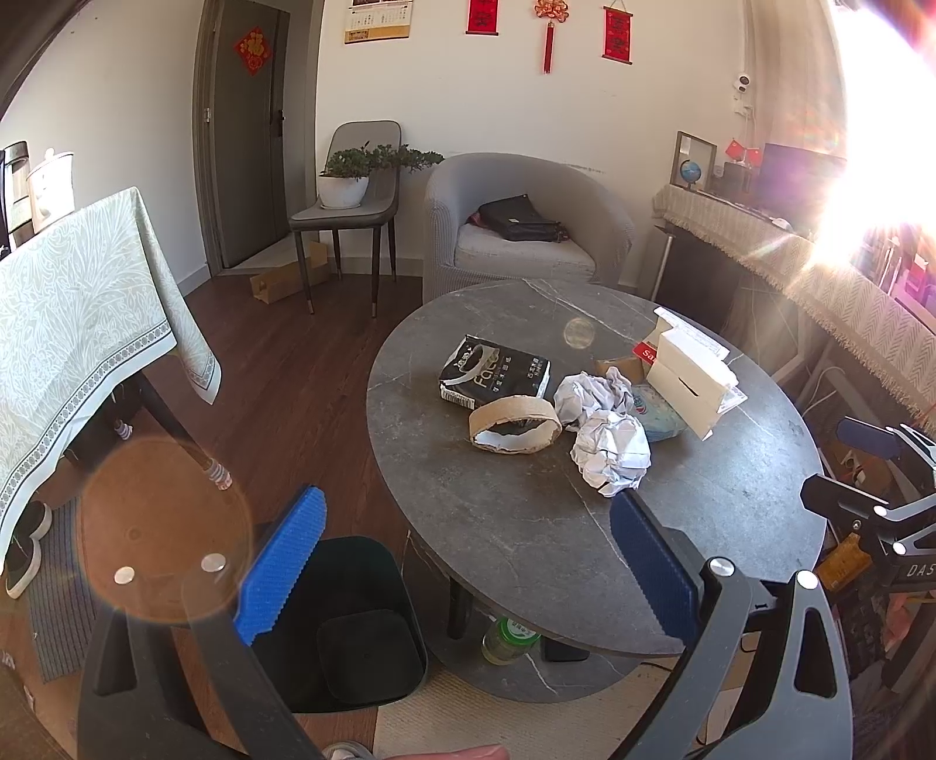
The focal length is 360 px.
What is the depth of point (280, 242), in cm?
231.9
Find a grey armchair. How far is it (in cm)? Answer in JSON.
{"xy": [466, 254], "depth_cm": 109.5}
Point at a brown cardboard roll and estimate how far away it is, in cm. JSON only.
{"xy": [515, 407], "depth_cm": 22.2}
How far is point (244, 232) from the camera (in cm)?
198.4
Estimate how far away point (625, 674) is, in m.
0.378
